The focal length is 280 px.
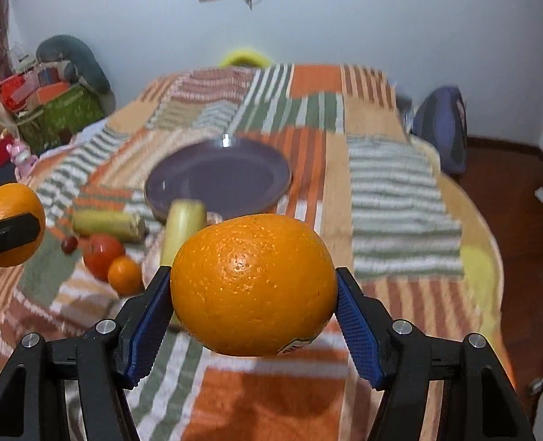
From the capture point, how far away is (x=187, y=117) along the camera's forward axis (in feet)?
1.771

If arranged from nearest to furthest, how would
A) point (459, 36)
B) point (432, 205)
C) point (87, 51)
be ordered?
point (432, 205), point (459, 36), point (87, 51)

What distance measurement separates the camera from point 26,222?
0.119 metres

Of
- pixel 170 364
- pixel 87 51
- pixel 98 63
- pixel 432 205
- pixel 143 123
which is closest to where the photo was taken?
pixel 170 364

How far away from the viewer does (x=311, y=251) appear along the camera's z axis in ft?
0.323

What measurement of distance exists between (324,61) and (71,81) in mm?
1486

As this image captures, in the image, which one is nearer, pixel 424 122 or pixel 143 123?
pixel 143 123

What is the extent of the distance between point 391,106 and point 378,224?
0.367m

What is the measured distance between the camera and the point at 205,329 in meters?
0.087

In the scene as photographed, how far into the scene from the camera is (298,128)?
1.464 ft

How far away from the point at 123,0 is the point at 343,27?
47.60 inches

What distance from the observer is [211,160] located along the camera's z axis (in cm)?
40.1

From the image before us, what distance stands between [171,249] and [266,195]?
0.146 m

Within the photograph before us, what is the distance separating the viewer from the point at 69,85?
1179mm

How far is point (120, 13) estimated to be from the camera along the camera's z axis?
104.6 cm

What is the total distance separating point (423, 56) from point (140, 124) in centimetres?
137.8

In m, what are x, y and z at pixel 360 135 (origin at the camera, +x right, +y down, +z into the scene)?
(0.155, -0.143, 0.444)

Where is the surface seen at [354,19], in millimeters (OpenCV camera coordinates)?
(424, -957, 1030)

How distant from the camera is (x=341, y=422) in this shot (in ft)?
0.530

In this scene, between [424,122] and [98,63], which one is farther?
[98,63]

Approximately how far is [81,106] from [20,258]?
1.688m

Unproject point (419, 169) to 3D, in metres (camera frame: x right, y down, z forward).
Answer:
(0.214, -0.069, 0.352)

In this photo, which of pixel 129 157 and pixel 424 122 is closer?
pixel 129 157
